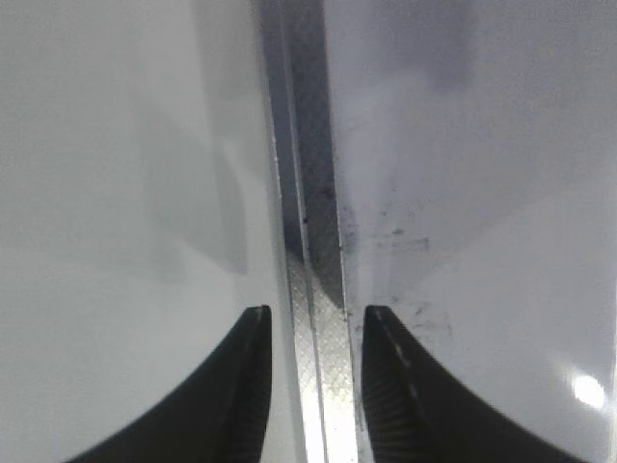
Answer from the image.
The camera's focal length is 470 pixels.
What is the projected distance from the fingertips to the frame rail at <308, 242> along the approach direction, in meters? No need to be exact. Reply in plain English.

Projected onto the approach axis, the distance from the fingertips to the frame rail at <308, 242> comes to 0.02 meters.

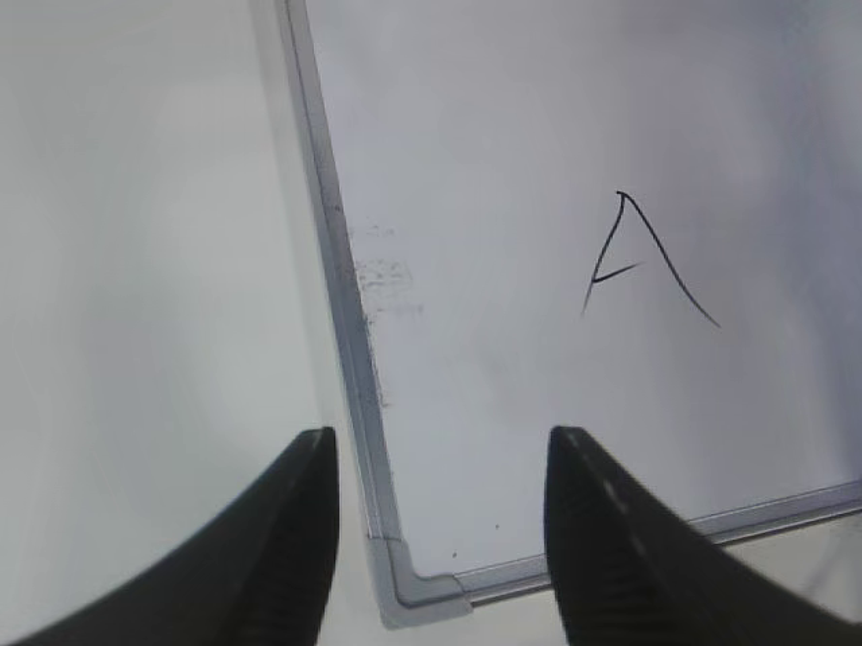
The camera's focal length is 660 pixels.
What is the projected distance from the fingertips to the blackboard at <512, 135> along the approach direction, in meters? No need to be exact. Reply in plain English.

Projected onto the approach axis, the distance from the fingertips to the blackboard at <512, 135> comes to 0.30 meters.

